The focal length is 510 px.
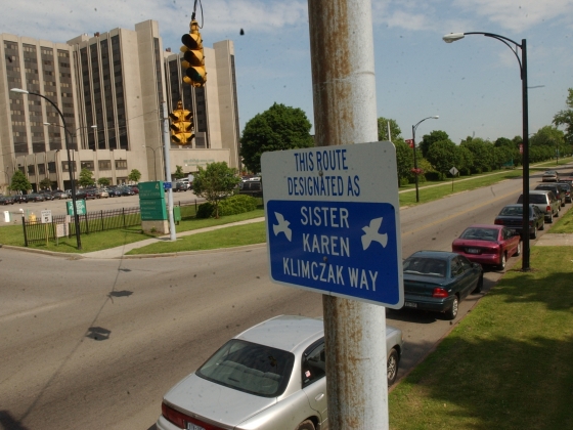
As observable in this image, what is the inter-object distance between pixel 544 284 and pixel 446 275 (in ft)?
11.9

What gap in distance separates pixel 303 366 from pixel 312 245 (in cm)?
386

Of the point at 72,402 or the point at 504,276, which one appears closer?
the point at 72,402

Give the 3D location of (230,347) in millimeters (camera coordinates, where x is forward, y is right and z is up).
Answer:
(6483, -711, -1687)

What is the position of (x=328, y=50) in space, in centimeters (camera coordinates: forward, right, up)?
(241, 20, 77)

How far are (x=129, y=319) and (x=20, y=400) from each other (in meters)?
4.22

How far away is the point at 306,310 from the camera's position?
11.9m

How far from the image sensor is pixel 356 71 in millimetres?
2372

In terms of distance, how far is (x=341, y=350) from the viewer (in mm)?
2418

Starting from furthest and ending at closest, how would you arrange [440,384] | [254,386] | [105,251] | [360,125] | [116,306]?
1. [105,251]
2. [116,306]
3. [440,384]
4. [254,386]
5. [360,125]

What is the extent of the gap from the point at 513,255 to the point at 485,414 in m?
13.2

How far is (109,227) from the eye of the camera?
1213 inches

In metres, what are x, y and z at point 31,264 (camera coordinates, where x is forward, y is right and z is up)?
(20.51, -10.37, -2.01)

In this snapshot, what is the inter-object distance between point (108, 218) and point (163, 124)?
11267 mm

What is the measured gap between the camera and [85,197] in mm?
67596

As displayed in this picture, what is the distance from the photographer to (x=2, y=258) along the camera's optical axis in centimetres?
2241

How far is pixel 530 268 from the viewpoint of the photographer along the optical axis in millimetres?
15314

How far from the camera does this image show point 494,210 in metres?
33.0

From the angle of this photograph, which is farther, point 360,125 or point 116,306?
point 116,306

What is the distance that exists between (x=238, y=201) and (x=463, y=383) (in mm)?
29788

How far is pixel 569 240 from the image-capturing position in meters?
20.6

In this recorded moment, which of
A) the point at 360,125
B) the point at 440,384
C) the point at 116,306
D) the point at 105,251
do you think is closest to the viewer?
the point at 360,125

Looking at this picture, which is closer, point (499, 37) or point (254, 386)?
point (254, 386)
